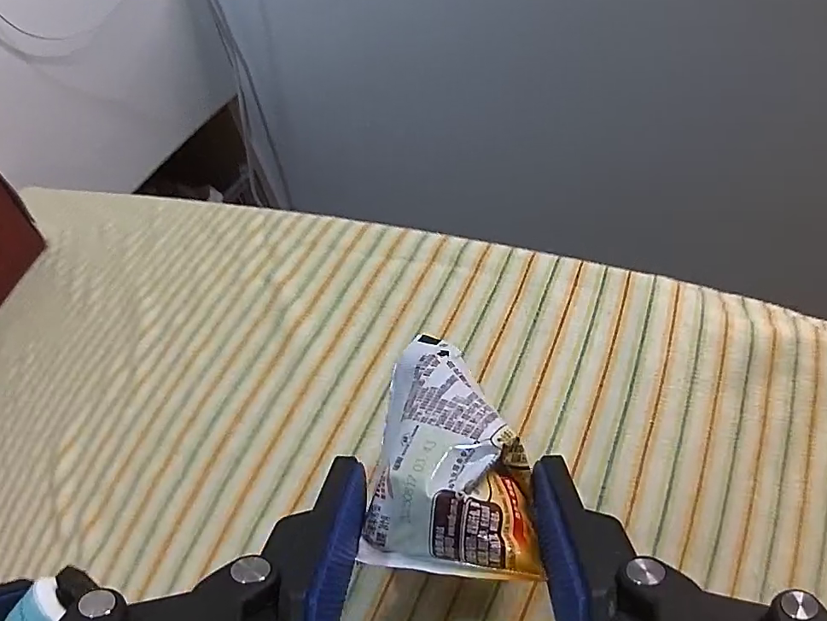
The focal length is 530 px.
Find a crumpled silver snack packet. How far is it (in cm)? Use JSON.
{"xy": [445, 468], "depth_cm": 10.8}
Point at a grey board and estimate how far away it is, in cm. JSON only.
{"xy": [615, 40], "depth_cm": 41.8}
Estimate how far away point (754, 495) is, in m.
0.125
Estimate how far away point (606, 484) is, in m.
0.135
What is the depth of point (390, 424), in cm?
12.2
